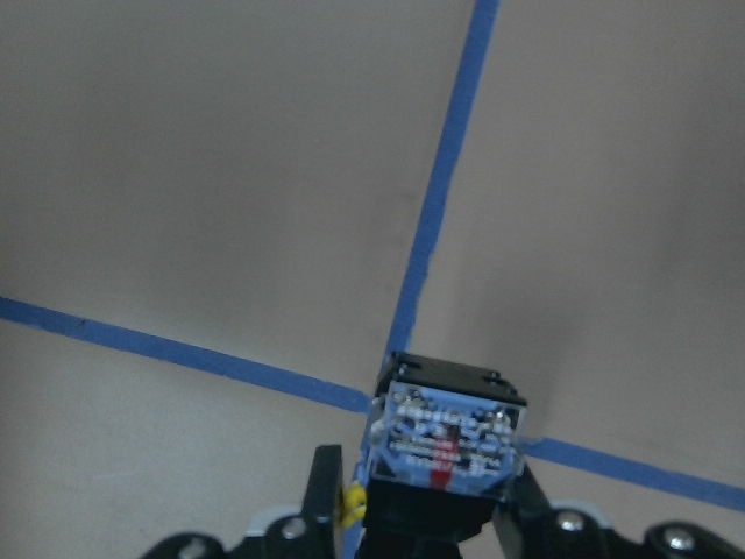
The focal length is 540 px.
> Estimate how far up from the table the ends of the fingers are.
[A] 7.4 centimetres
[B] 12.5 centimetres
[A]
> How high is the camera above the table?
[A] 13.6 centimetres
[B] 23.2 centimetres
[B]
